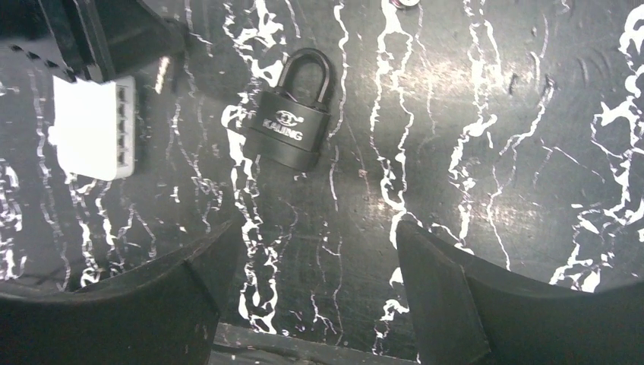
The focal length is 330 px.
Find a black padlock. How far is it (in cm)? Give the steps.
Position in the image: (285, 136)
Edges: (278, 162), (311, 48)
Apparent size = √((311 - 278)² + (162 - 48)²) = 119 px
Physical size ≈ 8.9 cm
Distance = focal length × physical size / apparent size = 330 × 8.9 / 119 = 24.7 cm
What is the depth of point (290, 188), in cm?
28.4
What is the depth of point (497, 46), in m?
0.222
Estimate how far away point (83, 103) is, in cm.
29.9
